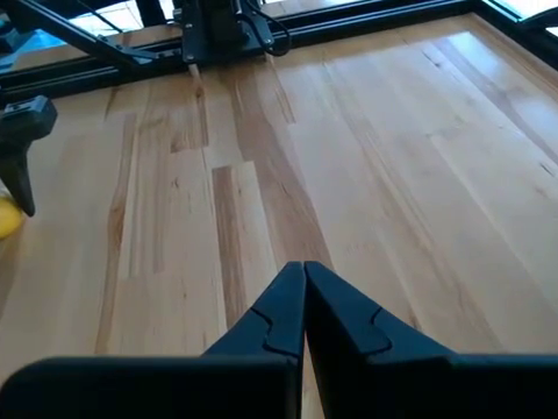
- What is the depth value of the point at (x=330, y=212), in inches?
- 13.1 in
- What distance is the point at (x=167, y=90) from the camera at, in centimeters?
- 50.4 cm
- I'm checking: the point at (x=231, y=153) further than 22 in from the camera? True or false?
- false
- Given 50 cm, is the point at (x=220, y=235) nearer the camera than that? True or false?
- true
